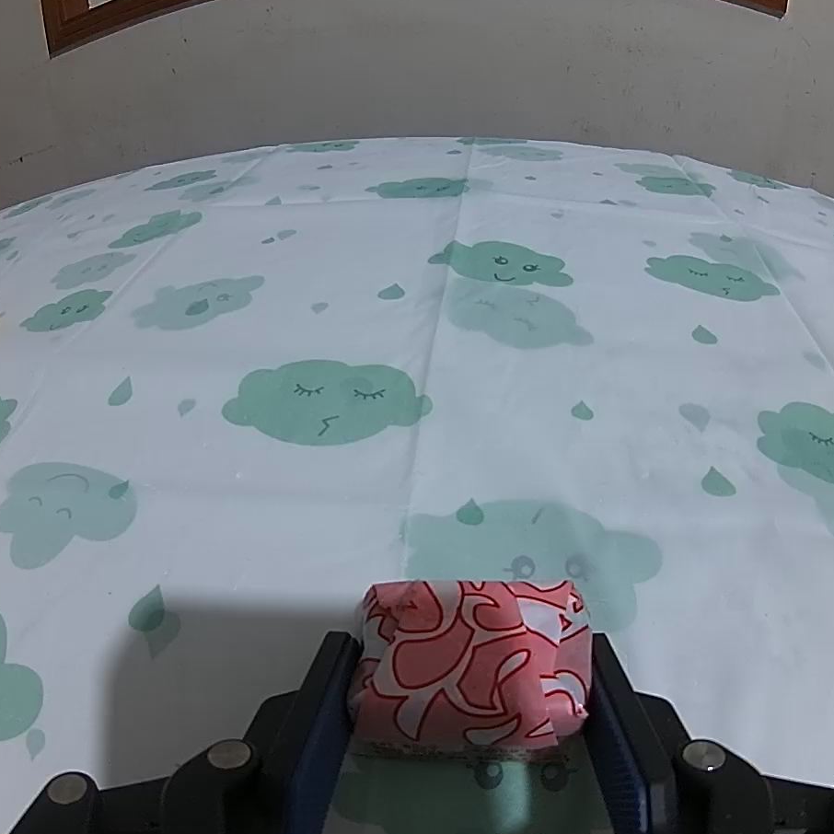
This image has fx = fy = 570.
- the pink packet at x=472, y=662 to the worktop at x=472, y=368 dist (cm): 12.2
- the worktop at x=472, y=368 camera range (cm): 19.6
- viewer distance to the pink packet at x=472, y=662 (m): 0.100
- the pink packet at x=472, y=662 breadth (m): 0.043
